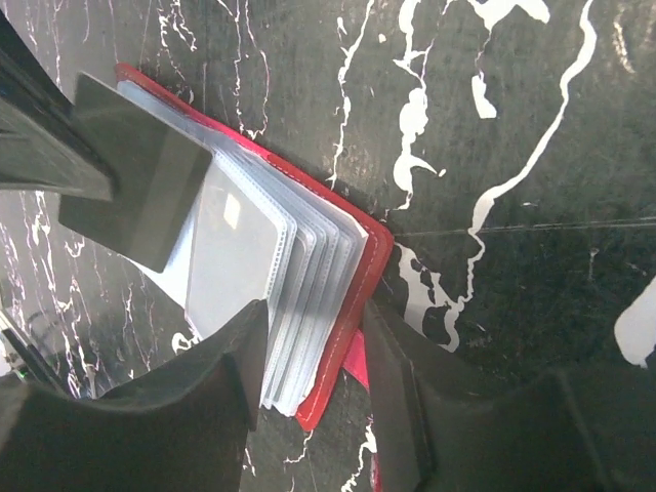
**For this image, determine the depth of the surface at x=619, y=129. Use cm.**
9.5 centimetres

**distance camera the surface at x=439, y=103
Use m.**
0.118 metres

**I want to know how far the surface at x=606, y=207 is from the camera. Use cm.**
10.0 centimetres

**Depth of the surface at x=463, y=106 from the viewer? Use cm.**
11.4 centimetres

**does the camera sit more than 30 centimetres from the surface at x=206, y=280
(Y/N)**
N

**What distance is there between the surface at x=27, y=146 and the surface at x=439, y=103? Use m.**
0.153 metres

